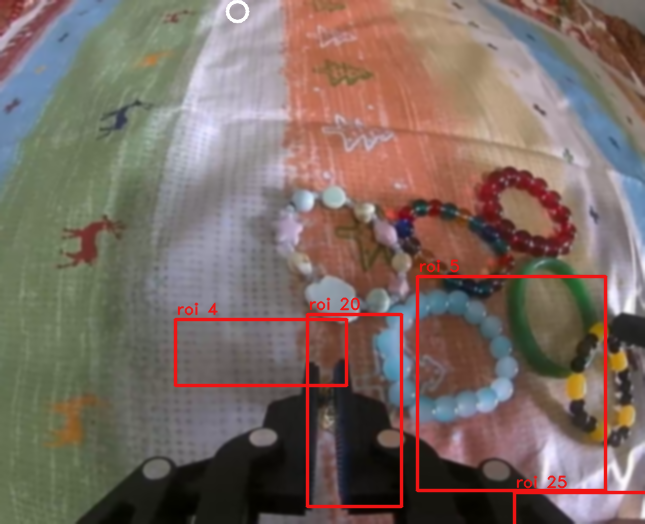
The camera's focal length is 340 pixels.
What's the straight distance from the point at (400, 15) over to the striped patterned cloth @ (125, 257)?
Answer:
35 cm
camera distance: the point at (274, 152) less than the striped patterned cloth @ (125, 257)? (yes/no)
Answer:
no
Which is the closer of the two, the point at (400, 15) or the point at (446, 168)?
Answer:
the point at (446, 168)
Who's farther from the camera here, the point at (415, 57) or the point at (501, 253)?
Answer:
the point at (415, 57)
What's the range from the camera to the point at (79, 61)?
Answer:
19 cm
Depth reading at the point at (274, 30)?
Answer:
24 cm
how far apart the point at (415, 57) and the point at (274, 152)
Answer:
17 cm
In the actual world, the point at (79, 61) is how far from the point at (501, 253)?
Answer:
35 cm
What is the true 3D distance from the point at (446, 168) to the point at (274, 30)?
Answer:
18 cm
